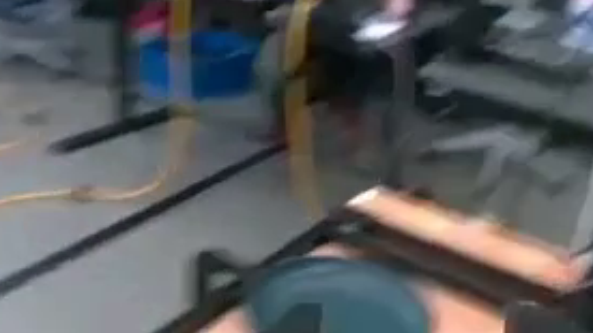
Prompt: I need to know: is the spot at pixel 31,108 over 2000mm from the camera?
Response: yep

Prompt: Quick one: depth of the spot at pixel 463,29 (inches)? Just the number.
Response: 44.8

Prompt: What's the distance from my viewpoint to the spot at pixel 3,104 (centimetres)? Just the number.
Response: 355.3

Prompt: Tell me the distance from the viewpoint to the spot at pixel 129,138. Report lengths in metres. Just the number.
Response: 3.313

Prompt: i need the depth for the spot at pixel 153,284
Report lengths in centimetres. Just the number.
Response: 224.9

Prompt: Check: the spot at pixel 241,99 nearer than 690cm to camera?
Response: yep

